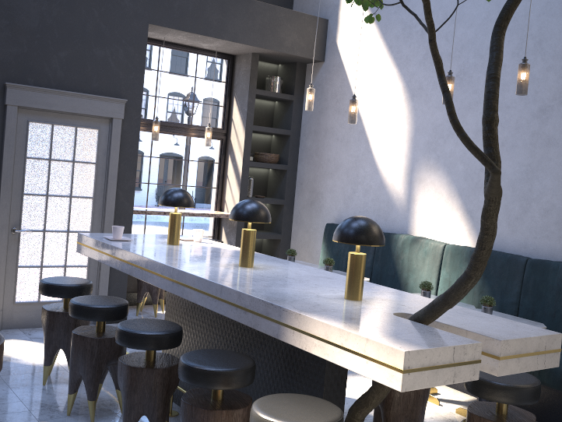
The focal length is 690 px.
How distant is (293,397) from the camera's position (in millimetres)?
2846

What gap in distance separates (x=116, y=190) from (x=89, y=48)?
54.2 inches

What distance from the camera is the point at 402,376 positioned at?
249cm

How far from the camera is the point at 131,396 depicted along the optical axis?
12.3ft

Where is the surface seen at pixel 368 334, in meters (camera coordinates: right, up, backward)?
(0.34, -0.48, -2.70)

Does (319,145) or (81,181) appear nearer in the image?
(81,181)

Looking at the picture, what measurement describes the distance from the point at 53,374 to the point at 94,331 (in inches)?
40.7

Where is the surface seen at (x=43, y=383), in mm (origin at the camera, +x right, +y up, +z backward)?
(-1679, -1216, -4930)

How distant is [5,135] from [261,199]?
3.09m

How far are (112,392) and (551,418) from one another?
3.14 meters

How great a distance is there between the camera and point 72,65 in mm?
6445

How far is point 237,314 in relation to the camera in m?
3.41

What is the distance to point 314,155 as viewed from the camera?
27.0 ft

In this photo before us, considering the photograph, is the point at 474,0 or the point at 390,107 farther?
the point at 390,107

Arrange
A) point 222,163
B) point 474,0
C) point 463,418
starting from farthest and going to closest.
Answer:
point 222,163 > point 474,0 > point 463,418

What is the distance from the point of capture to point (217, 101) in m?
8.24

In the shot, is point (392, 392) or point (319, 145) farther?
point (319, 145)

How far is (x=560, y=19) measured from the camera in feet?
18.4

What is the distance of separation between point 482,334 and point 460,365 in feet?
0.93

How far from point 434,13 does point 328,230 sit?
8.43 feet

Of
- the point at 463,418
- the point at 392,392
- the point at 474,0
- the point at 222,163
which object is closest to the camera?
the point at 392,392

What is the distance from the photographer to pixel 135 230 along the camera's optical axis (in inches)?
307

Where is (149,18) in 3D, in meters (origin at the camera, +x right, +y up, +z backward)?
(-1.31, 1.91, -6.83)
